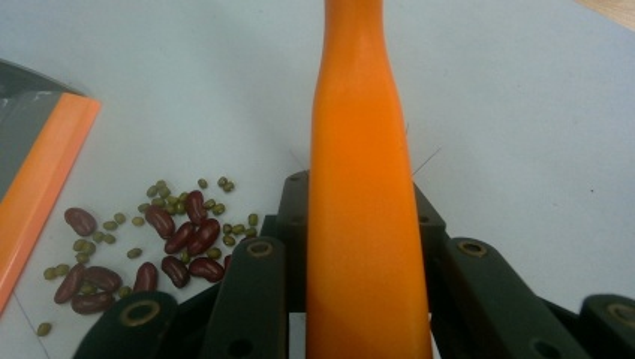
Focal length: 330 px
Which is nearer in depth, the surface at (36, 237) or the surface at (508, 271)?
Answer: the surface at (508, 271)
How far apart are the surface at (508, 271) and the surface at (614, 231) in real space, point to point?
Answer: 11.0 centimeters
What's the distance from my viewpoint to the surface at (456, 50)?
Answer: 17.4 centimeters
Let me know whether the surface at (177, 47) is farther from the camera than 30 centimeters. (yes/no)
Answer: no
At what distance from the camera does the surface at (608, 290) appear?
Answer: 12.5 centimeters
